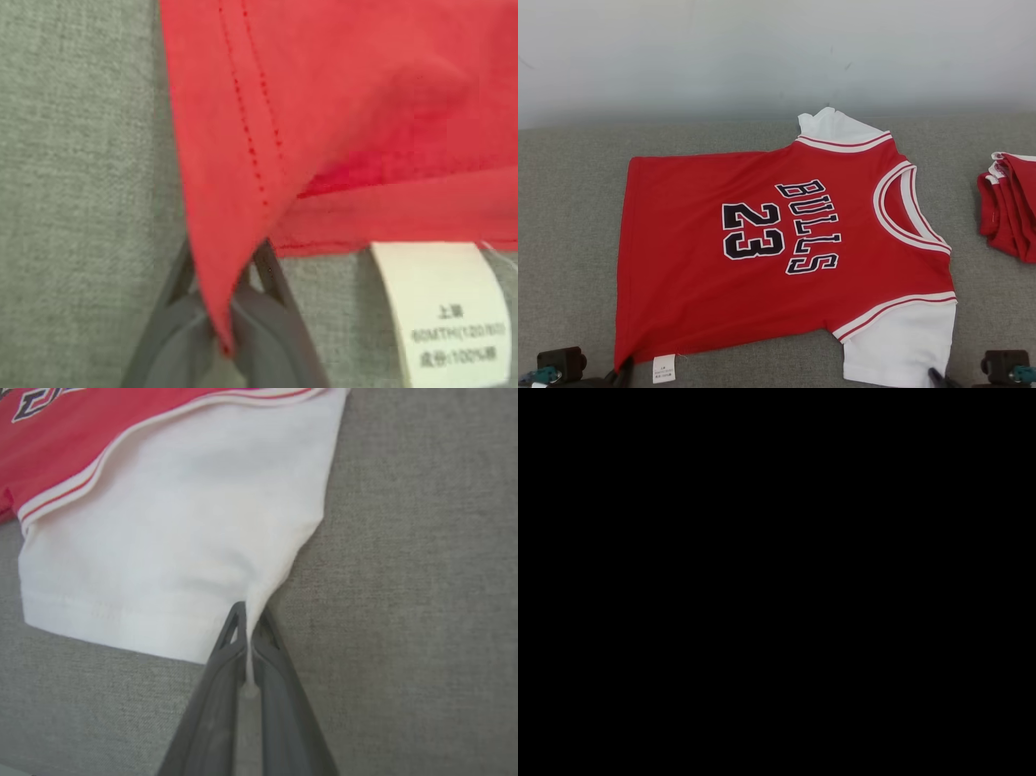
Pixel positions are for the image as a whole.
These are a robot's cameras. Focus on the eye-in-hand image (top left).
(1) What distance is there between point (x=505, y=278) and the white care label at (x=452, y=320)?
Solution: 29 millimetres
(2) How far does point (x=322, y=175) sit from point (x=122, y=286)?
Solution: 46 millimetres
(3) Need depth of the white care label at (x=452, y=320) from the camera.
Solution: 97 millimetres
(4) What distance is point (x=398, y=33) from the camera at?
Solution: 118 millimetres
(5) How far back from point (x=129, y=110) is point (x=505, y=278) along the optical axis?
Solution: 23 millimetres
